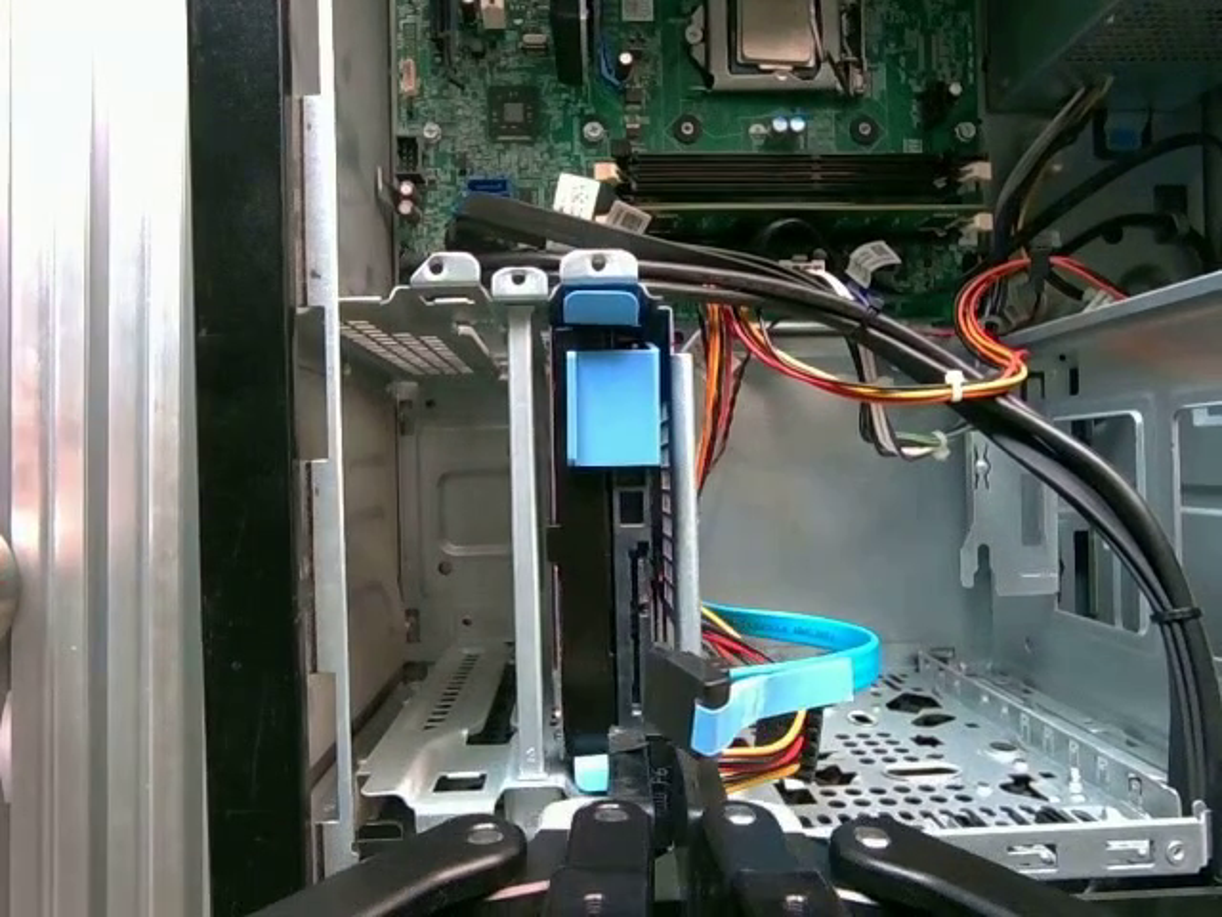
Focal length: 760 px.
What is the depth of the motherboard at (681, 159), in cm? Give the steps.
Physical size ≈ 23.3 cm
Endpoints: (396, 159), (978, 159)
Size in the image = 978 - 396 = 582 px
Distance = focal length * physical size / size in the image = 760 * 23.3 / 582 = 30.4 cm
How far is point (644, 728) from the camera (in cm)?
17.1
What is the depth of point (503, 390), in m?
0.320
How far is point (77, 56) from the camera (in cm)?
31.8
